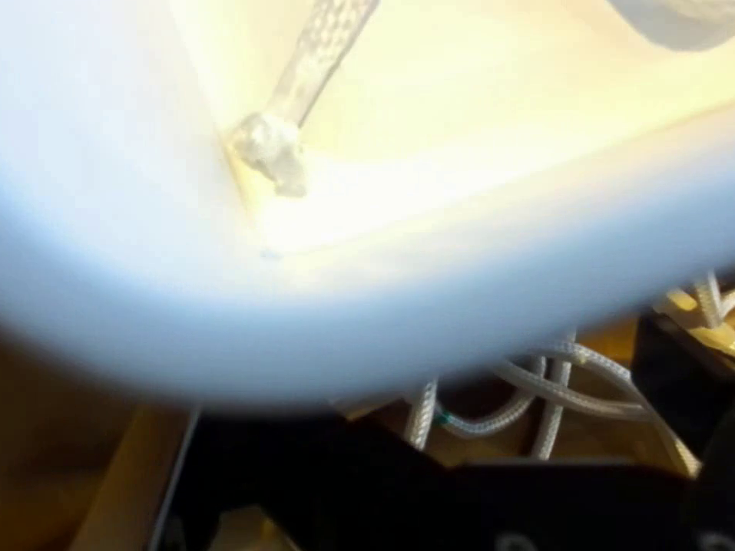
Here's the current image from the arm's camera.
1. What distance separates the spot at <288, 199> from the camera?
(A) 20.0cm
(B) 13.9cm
A
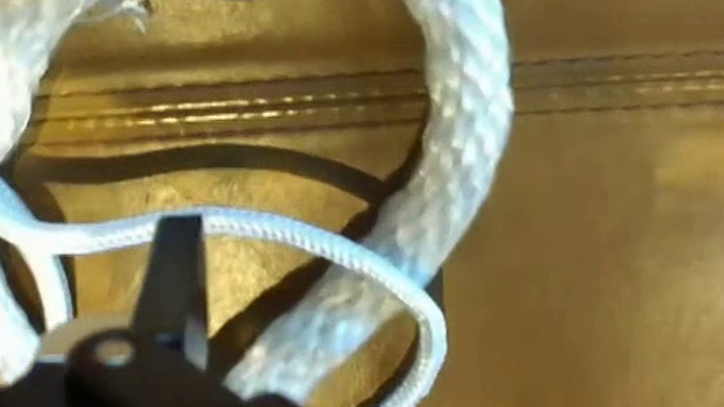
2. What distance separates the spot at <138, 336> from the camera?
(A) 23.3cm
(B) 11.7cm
B
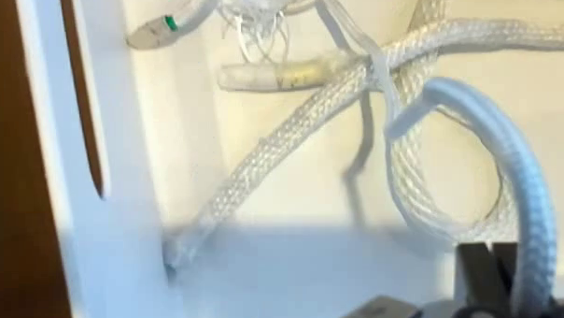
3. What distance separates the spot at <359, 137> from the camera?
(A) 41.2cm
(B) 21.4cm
A
